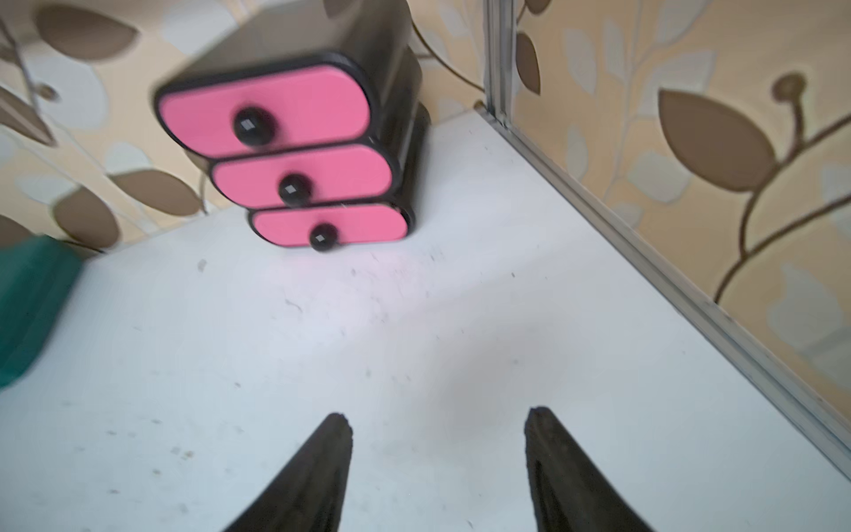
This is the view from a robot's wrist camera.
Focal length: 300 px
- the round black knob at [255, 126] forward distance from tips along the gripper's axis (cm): 18.1
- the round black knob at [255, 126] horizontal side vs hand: left
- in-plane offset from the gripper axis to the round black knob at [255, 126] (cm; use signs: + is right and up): -13.5, 7.2
